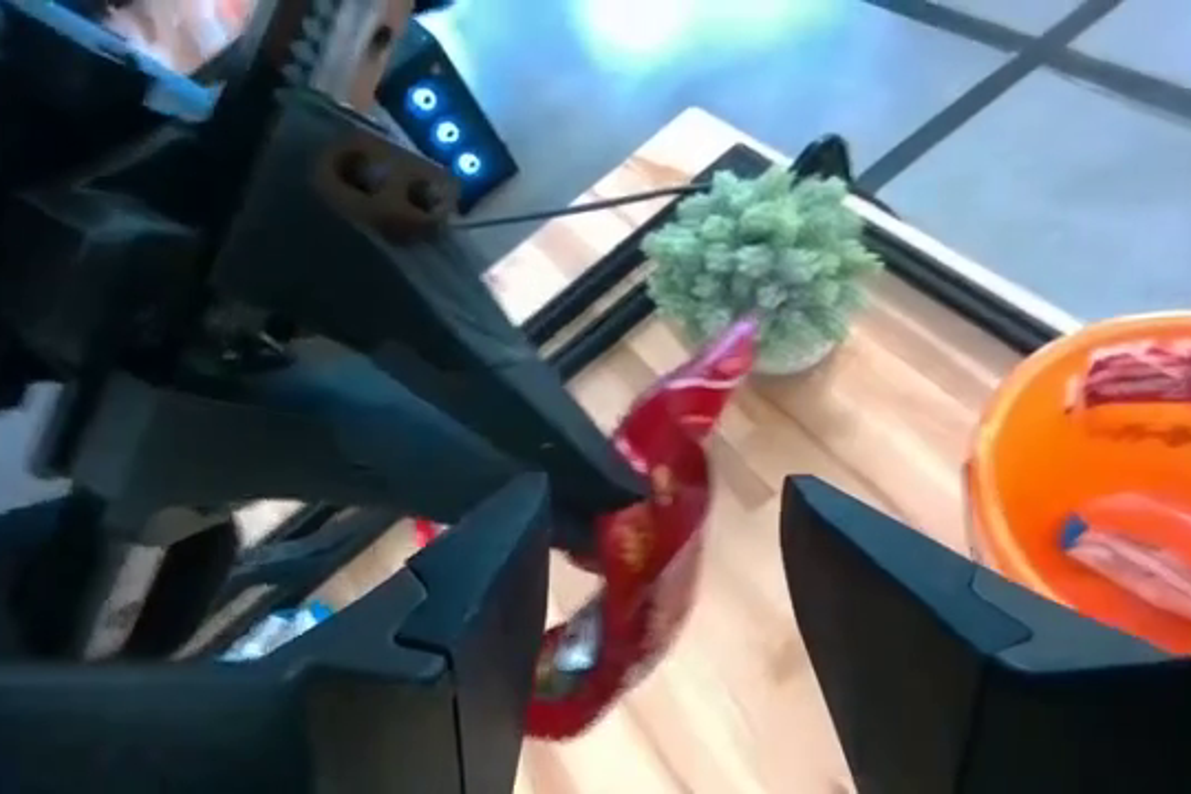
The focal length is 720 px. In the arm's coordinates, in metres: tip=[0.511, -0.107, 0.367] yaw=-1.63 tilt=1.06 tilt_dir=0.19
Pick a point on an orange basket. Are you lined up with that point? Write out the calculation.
Orange basket: pixel (1145, 464)
Spot straight below the gripper: (692, 524)
Offset right in the picture ≈ 0.160 m
Offset up in the picture ≈ 0.154 m
Picture right, in the arm's axes = (cos(yaw), sin(yaw)) = (cos(-1.63), sin(-1.63)) = (-0.059, -0.998)
Picture up, in the arm's axes = (-sin(yaw), cos(yaw)) = (0.998, -0.059)
Move = offset right × picture right + offset up × picture up = 0.160 × (-0.059, -0.998) + 0.154 × (0.998, -0.059) = (0.144, -0.169) m
Goal = tip + move = (0.511, -0.107) + (0.144, -0.169) = (0.655, -0.276) m
Length of the move = √(0.144² + (-0.169)²) = 0.222 m
Lined up (within 0.02 m)? 0.222 ≥ 0.02, so no
